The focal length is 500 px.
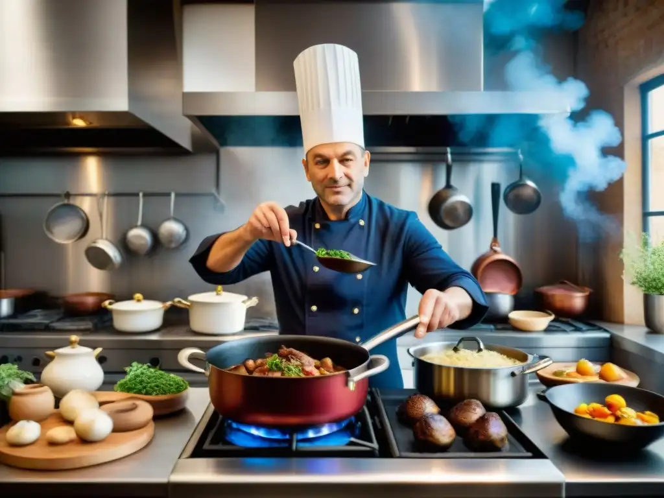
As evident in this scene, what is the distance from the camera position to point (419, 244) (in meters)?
1.90

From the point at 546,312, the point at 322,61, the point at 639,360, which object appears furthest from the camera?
the point at 546,312

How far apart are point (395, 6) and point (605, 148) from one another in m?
1.53

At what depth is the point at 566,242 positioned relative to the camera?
3.39 meters

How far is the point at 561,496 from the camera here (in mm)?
945

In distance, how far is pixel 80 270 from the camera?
333cm

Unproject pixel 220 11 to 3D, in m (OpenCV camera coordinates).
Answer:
(-0.64, -1.36, 2.86)

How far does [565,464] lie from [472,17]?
99.7 inches

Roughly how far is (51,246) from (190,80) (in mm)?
1516

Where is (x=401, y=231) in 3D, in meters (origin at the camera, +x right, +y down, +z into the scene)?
(0.27, -0.07, 1.95)

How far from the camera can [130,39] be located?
8.40 ft

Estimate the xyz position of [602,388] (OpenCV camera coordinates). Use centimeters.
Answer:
(67, 34, 123)

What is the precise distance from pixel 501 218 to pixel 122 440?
9.46 ft

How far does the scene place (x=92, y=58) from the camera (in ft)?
8.20

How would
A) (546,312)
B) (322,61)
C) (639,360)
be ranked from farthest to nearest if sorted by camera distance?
(546,312), (639,360), (322,61)

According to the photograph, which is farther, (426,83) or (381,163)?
(381,163)

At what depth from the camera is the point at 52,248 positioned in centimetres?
334

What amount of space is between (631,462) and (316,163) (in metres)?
1.32

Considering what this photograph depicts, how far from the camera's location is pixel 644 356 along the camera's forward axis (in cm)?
242

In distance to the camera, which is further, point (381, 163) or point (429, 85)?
point (381, 163)

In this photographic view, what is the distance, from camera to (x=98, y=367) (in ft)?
4.60

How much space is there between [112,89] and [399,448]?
223cm

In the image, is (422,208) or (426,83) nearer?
(426,83)
